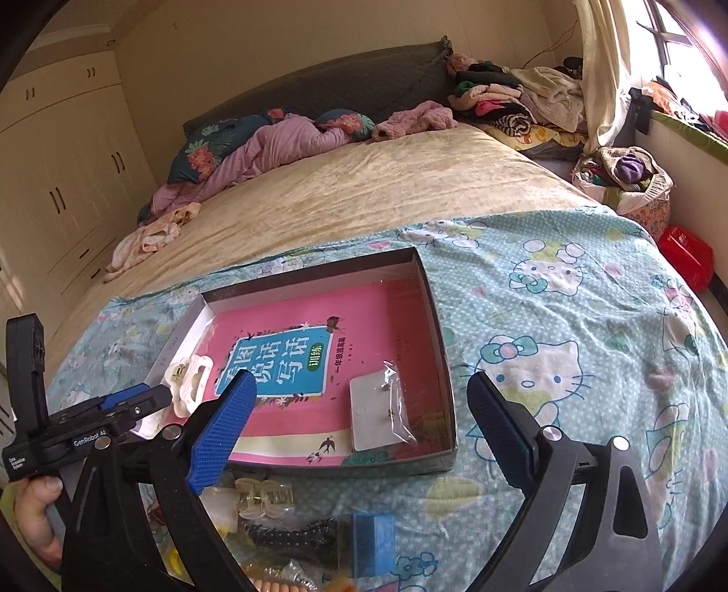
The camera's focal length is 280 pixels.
Operator: So how far away from us is the surface at [447, 216] in this picture?
Robot: 42.5 cm
Operator: Which is closer to where the photo was taken from, the surface at [524, 452] or the surface at [443, 365]?
Robot: the surface at [524, 452]
Operator: How far into the scene is the surface at [352, 431], counting from the camera?
Robot: 18.6 cm
Operator: Depth reading at the surface at [365, 180]?
Robot: 67.0 cm
Operator: Which one is deeper in the image, the surface at [150, 186] or the surface at [234, 156]?
Robot: the surface at [150, 186]
Operator: How far from the surface at [443, 365] is the surface at [524, 452]?
Robot: 12.2 cm
